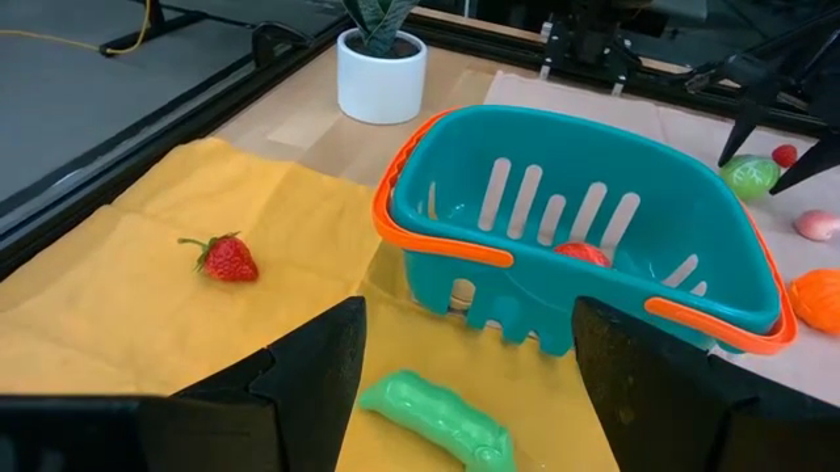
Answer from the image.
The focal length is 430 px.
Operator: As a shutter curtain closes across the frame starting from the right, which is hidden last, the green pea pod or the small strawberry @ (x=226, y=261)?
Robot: the small strawberry
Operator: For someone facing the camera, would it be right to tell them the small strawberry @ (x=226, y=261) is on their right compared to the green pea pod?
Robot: yes
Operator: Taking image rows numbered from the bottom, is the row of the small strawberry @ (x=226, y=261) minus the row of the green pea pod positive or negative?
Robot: positive
